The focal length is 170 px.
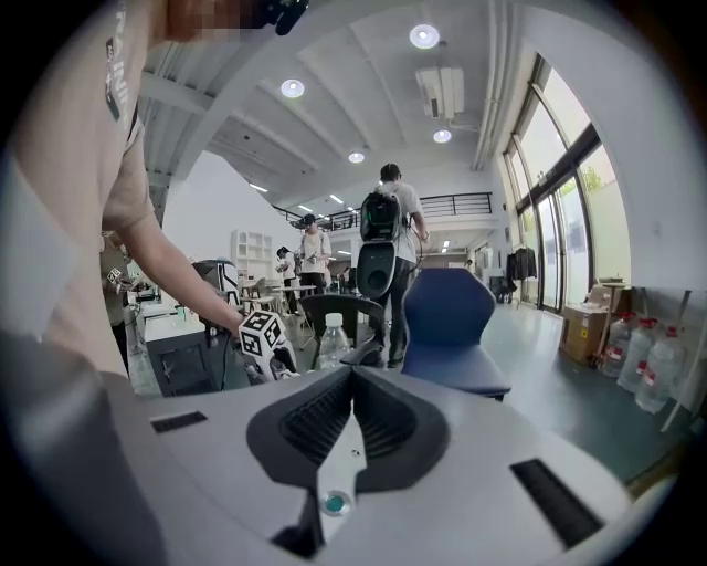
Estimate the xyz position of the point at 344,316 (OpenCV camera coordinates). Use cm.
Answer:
(-6.6, 17.4, 89.2)

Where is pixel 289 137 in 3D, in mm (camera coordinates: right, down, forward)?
(-2501, -5554, 4837)

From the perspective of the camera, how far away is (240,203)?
10.695 feet

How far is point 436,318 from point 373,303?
339 millimetres

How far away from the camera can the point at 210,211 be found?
8.407 ft

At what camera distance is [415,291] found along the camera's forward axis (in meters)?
0.810

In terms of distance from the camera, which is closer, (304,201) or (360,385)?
(360,385)

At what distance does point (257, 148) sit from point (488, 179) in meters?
8.845

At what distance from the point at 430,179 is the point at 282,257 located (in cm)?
598.2

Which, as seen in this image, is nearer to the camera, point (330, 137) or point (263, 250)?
point (263, 250)

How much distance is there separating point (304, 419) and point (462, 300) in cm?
86.7

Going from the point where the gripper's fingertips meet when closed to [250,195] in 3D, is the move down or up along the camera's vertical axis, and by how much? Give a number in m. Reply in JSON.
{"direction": "up", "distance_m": 2.313}

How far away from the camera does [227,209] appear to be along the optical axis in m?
2.961

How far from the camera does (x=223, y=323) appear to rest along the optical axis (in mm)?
347

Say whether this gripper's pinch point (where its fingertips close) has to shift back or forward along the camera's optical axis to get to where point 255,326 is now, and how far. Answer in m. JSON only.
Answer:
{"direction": "forward", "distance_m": 0.220}

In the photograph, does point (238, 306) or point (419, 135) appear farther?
point (419, 135)

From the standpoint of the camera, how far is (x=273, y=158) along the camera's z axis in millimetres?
5682

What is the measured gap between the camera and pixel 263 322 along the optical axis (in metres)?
0.344

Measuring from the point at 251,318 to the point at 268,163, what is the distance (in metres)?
8.480

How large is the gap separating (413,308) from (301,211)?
875.9 centimetres

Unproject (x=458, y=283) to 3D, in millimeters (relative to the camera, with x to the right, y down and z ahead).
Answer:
(526, -6, 775)

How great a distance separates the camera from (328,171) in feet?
21.519

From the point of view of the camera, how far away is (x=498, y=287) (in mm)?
4305

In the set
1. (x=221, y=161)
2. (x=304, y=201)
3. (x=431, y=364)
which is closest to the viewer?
(x=431, y=364)

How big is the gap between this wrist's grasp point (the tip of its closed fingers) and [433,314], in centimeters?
77.8

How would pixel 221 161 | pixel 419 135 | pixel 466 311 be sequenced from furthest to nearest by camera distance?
pixel 419 135 > pixel 221 161 > pixel 466 311

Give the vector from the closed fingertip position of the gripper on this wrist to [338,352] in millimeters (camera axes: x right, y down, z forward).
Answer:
(-27, 76, 199)
